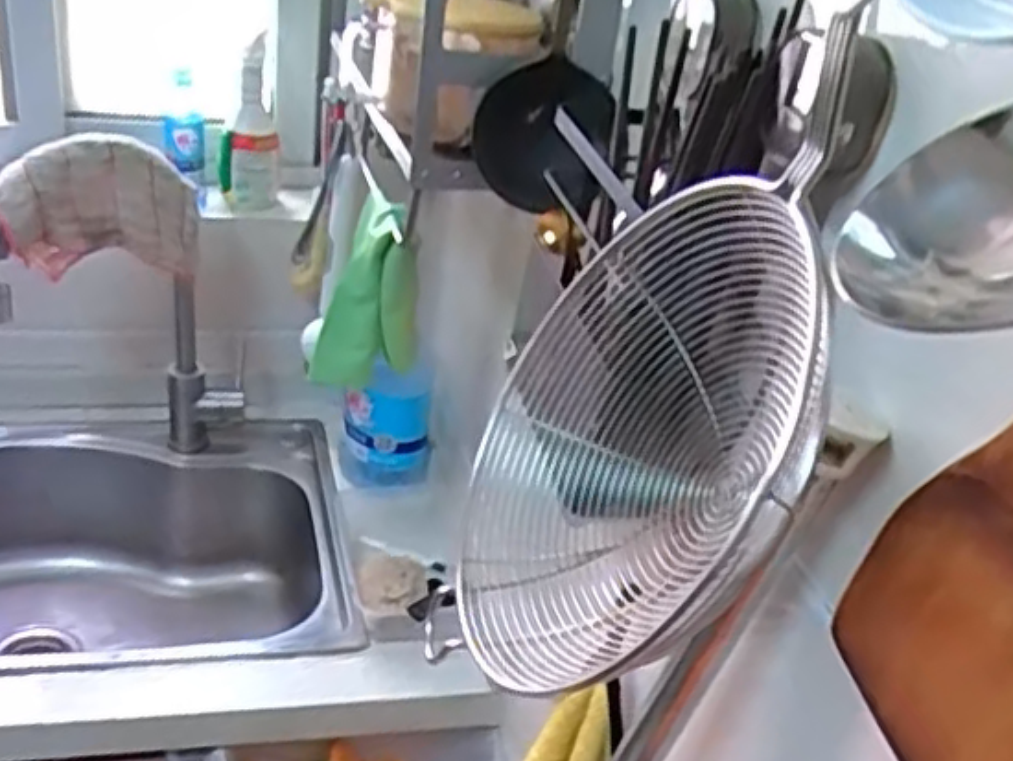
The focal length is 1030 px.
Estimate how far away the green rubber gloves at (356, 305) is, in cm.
88.8
